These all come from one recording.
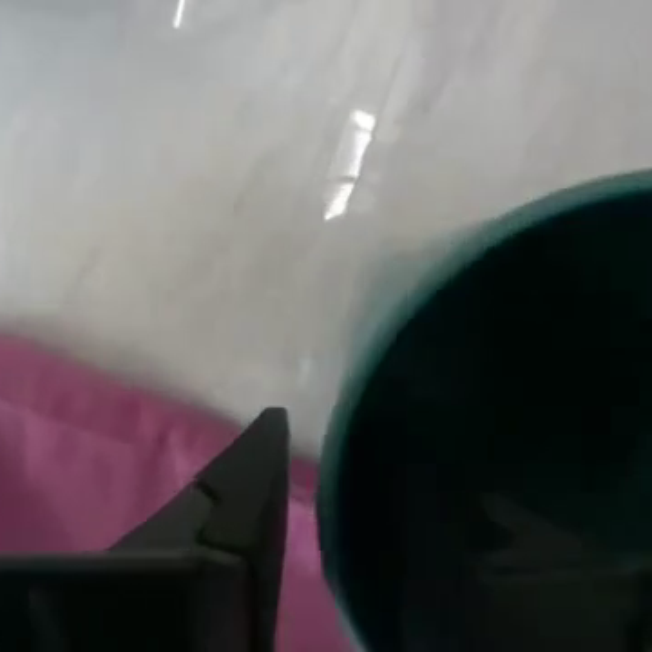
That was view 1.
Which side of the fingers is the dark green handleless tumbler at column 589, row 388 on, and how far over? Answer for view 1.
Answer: 0.065 m right.
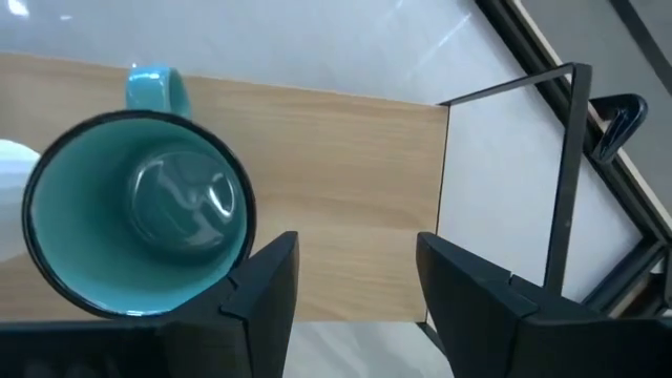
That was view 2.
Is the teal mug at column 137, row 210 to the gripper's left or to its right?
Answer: Left.
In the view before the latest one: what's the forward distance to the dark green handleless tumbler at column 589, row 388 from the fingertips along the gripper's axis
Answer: 0.027 m.
